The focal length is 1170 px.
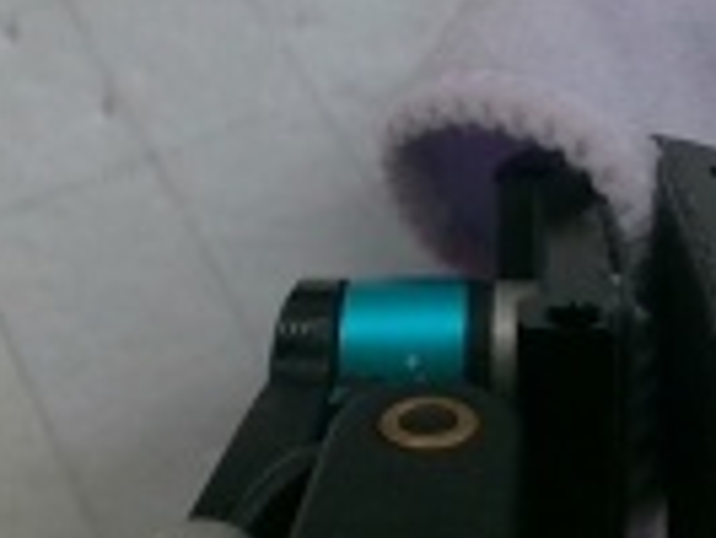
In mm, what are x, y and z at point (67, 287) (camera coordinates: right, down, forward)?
(-28, 2, 118)

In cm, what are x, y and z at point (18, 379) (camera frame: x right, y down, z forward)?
(-3.1, 1.0, 11.3)

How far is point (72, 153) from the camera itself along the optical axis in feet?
0.413

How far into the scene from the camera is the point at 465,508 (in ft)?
0.212

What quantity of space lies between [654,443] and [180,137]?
63mm

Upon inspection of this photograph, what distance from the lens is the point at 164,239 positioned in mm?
122

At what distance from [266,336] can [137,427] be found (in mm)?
15

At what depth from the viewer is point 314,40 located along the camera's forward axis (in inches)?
5.43

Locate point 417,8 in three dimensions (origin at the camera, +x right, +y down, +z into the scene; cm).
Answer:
(0.7, -3.2, 14.3)

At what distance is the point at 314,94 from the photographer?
0.440 ft

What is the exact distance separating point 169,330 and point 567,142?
4.4 cm

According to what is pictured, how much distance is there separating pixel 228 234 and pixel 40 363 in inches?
0.88

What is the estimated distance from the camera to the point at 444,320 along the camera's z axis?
0.086 meters

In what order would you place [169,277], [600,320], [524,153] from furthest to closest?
[169,277] → [524,153] → [600,320]

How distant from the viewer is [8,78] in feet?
0.424

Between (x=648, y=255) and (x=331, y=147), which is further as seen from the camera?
(x=331, y=147)

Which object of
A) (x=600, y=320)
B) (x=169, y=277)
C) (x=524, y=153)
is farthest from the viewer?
(x=169, y=277)

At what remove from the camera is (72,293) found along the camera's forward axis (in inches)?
4.65

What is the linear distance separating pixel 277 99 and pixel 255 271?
2.2cm

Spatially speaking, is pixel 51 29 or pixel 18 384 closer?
pixel 18 384

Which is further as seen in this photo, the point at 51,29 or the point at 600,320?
the point at 51,29

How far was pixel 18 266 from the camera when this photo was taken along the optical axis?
4.67 inches
